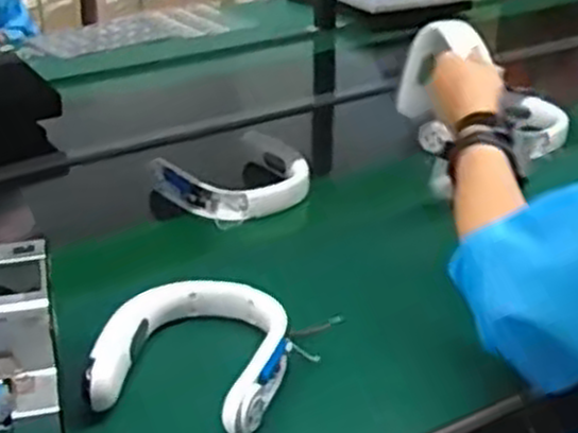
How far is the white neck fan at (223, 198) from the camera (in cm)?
125.4
